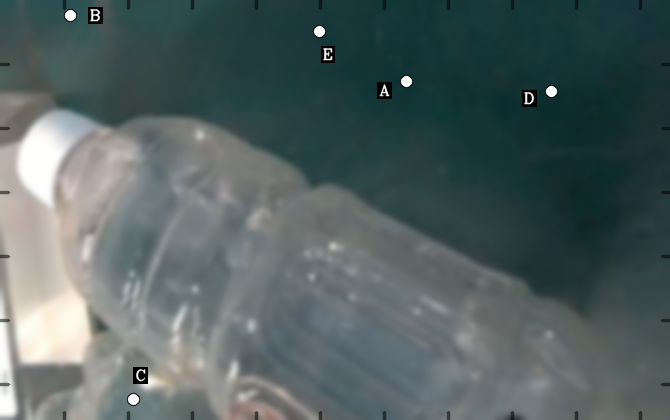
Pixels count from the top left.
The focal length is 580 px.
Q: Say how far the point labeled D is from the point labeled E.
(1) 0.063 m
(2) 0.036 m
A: (1) 0.063 m
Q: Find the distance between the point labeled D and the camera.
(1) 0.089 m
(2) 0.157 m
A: (2) 0.157 m
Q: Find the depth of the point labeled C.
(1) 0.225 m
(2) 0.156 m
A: (2) 0.156 m
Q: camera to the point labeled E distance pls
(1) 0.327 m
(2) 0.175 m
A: (2) 0.175 m
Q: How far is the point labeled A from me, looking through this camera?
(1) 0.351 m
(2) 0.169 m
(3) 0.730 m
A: (2) 0.169 m
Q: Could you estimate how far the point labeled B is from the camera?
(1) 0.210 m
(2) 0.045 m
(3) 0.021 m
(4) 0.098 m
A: (1) 0.210 m
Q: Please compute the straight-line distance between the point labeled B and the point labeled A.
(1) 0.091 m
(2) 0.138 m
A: (2) 0.138 m
